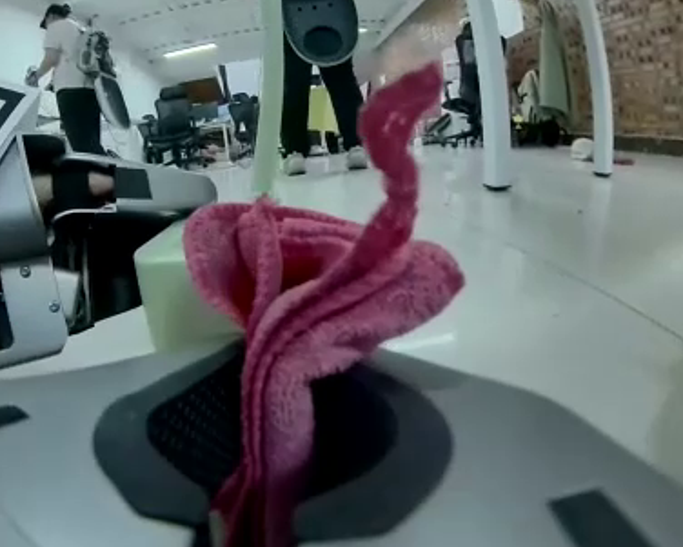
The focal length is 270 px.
The spot at (424, 229) sits 45.2 centimetres from the camera.
The spot at (524, 238) sits 37.8 centimetres from the camera.
The spot at (157, 15) sits 250.8 centimetres from the camera.
The spot at (458, 209) sits 53.8 centimetres from the camera.
The spot at (97, 0) sits 158.4 centimetres from the camera.
The spot at (485, 93) sits 55.5 centimetres from the camera.
From the lens, the spot at (142, 37) is about 300.3 centimetres away.
